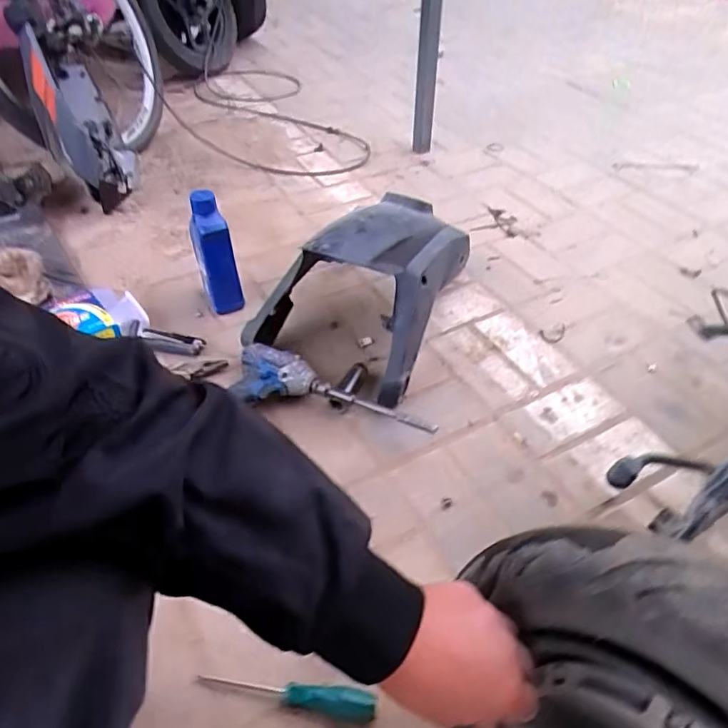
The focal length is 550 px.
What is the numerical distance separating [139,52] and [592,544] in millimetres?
1150

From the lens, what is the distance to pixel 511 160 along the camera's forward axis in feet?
4.620

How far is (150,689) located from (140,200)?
937 mm

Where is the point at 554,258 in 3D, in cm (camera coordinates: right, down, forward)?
(38.4, -21.3, 110.2)

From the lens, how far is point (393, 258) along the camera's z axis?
81.5 cm

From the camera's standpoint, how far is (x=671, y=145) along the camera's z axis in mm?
1528

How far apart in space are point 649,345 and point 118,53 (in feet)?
3.665

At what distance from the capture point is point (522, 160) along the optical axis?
1412 millimetres

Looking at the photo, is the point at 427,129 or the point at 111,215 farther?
the point at 427,129

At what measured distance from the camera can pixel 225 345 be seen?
938 mm

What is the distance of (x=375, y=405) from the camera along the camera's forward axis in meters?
0.807

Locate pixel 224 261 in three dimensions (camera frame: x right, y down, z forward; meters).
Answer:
(-0.232, -0.170, 0.905)

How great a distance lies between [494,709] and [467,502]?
42.1 cm

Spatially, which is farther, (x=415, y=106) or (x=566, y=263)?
(x=415, y=106)

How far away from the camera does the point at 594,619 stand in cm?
34.4

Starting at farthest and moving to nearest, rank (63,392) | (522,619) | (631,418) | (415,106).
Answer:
(415,106)
(631,418)
(522,619)
(63,392)

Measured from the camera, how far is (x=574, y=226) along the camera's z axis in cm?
117.7

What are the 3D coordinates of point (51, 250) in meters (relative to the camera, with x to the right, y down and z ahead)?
(-0.579, -0.210, 1.011)

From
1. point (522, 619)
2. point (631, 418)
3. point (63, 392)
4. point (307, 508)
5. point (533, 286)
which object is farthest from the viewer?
point (533, 286)

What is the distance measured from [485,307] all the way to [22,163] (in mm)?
1016

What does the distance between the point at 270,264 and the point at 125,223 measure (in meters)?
0.352

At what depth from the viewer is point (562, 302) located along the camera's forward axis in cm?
100.8

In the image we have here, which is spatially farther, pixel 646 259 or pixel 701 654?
pixel 646 259
